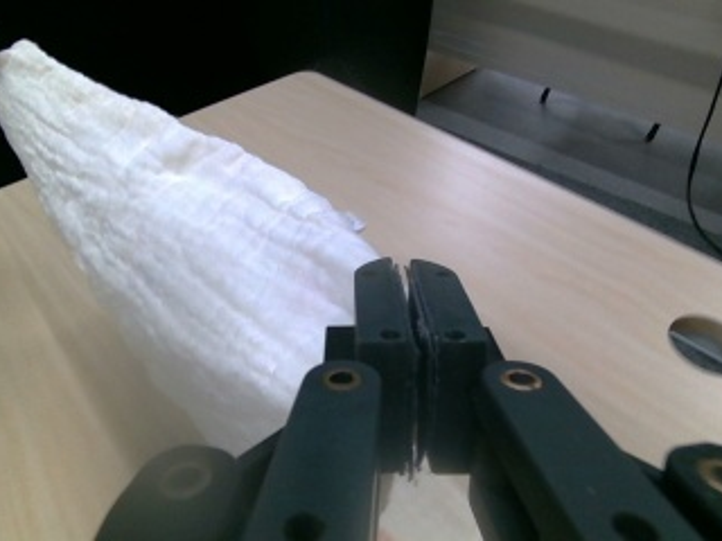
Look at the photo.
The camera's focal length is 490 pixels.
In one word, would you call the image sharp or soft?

Soft

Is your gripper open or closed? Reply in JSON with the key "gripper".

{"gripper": "closed"}

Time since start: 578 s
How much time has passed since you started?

578 seconds

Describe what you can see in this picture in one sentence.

A dark gripper is in front of a crumpled white cloth on a light wood-grain table, with a grey floor and a black cable visible beyond it.

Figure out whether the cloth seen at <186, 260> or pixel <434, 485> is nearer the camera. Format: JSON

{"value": "cloth seen at <186, 260>"}

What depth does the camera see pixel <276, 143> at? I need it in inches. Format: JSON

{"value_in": 20.9}

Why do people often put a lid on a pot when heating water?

A lid keeps heat in, so the water boils faster.

